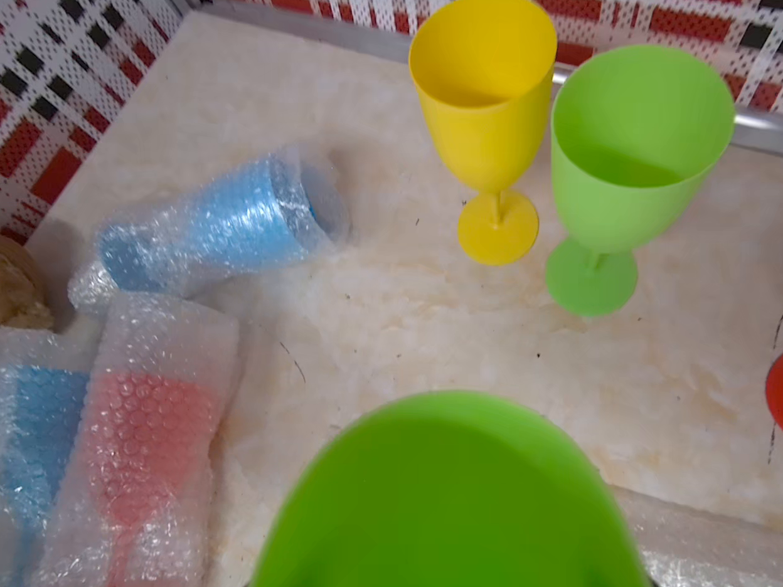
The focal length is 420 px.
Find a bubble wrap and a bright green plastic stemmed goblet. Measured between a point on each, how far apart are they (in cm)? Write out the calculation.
Bubble wrap: at (269, 213), depth ~ 34.6 cm
Bright green plastic stemmed goblet: at (645, 109), depth ~ 23.9 cm
Gap across the image ~ 25.8 cm
Depth gap = 34.6 - 23.9 = 10.7 cm
Total distance = sqrt(gap across the image**2 + depth gap**2) = sqrt(25.8**2 + 10.7**2) = 27.9 cm
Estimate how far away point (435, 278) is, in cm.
39.0
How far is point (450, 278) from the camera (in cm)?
38.8
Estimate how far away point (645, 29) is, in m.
0.40
